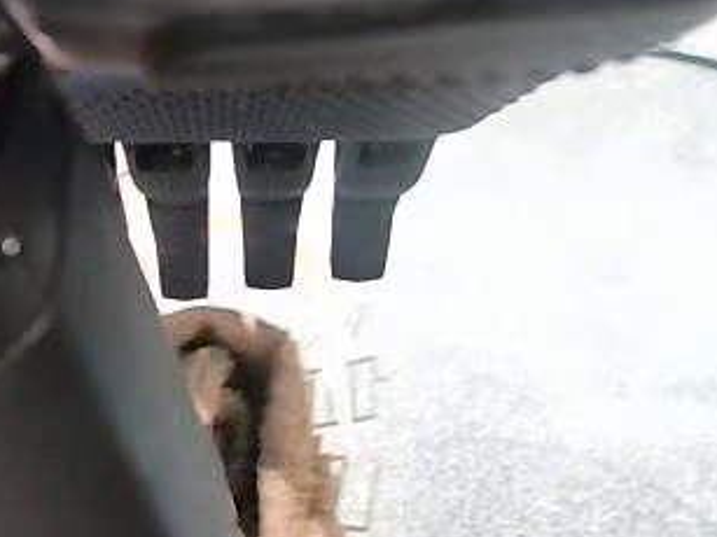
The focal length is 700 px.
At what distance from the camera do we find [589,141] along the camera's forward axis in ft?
2.380

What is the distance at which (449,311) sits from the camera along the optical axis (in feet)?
2.241

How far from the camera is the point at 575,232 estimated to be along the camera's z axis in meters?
0.670

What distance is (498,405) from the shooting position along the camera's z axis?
1.979 feet

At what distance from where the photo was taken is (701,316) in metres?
0.572

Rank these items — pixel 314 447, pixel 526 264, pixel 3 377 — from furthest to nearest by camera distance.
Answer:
pixel 526 264, pixel 314 447, pixel 3 377

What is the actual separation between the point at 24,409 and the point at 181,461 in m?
0.019

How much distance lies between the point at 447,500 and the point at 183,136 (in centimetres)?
54.9

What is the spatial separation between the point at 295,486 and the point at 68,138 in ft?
0.399

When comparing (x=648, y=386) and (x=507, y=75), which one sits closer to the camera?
(x=507, y=75)

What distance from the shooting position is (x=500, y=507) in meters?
0.553

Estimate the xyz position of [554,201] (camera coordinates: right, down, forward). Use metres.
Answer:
(0.172, -0.057, 0.702)

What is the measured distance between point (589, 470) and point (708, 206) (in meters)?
0.229

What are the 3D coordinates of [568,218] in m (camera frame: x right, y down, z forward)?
(0.179, -0.041, 0.681)

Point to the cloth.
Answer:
(281, 454)

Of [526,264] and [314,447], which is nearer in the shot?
[314,447]

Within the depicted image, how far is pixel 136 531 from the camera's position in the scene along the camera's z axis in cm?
6.0

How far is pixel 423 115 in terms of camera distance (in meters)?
0.073
